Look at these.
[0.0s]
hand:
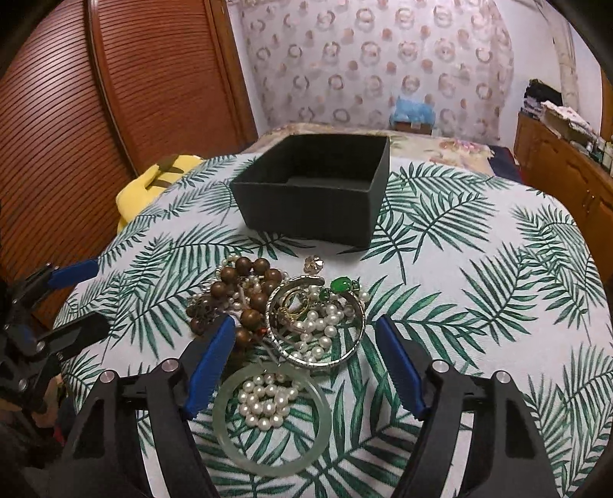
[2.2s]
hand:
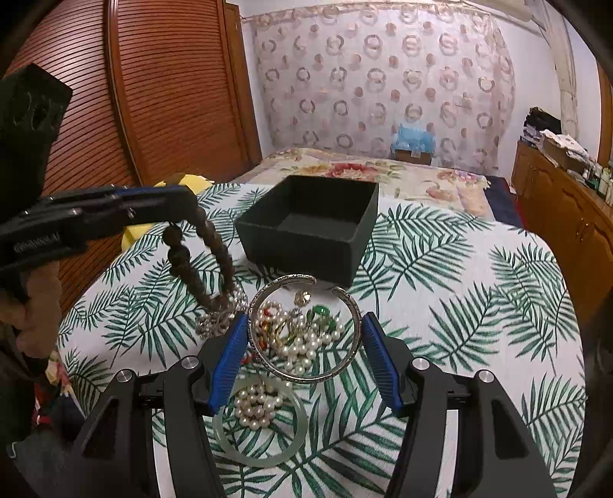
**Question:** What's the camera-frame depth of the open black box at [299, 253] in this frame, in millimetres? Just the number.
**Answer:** 227

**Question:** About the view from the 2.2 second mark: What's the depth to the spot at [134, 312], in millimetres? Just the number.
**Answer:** 235

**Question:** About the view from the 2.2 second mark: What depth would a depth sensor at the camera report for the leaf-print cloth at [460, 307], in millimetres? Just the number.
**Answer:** 190

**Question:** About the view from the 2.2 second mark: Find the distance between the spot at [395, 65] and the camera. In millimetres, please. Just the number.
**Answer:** 1322

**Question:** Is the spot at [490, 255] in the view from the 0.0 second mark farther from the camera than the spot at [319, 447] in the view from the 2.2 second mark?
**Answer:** Yes.

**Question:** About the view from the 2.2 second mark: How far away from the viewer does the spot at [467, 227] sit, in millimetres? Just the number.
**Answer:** 272

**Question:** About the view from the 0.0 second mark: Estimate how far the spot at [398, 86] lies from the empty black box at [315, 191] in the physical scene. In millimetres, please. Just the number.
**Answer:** 2005

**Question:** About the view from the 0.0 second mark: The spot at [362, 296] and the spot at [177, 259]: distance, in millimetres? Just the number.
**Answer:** 195

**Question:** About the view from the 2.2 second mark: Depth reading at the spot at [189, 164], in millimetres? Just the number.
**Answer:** 984

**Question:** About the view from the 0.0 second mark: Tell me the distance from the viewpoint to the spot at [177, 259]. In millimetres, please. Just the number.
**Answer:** 232

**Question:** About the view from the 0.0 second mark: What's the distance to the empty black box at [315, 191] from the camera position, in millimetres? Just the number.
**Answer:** 171

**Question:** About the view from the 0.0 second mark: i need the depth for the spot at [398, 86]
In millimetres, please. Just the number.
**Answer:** 1442

